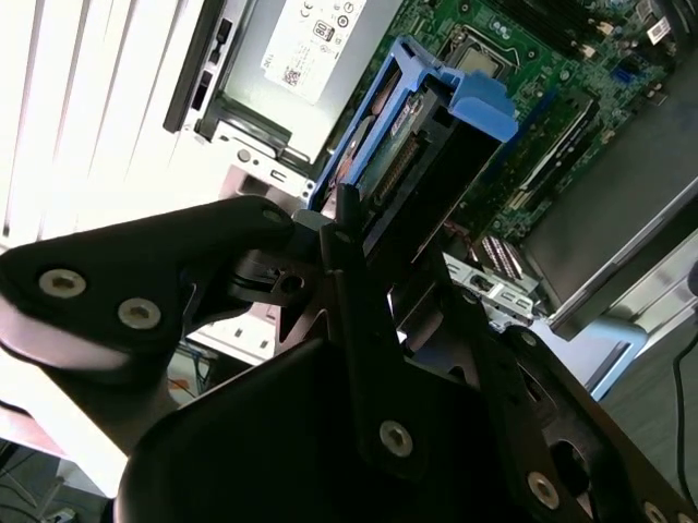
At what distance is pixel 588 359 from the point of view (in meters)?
0.563

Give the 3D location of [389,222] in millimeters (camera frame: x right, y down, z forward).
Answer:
(13, -11, 135)

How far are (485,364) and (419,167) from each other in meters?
0.062

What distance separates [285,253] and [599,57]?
1.352 ft

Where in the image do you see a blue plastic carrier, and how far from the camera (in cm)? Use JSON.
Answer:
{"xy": [481, 109], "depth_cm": 11.4}

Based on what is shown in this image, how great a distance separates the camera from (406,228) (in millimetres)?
134

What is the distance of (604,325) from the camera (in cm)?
53.7

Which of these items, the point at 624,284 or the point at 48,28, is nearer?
the point at 624,284

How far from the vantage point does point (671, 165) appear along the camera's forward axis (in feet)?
1.098

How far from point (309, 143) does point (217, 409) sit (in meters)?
0.260

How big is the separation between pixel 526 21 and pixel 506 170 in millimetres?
129

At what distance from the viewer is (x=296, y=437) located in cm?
6.6

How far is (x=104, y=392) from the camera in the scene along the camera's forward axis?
67 mm

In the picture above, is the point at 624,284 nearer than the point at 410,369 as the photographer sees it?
No

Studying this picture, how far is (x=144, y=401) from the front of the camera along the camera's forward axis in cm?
6.9

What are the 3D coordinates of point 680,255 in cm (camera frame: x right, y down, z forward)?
(39.6, -0.4, 50.9)

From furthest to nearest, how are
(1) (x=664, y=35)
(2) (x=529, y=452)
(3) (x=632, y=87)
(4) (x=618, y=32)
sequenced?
1. (3) (x=632, y=87)
2. (4) (x=618, y=32)
3. (1) (x=664, y=35)
4. (2) (x=529, y=452)

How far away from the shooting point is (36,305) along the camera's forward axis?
6.4cm
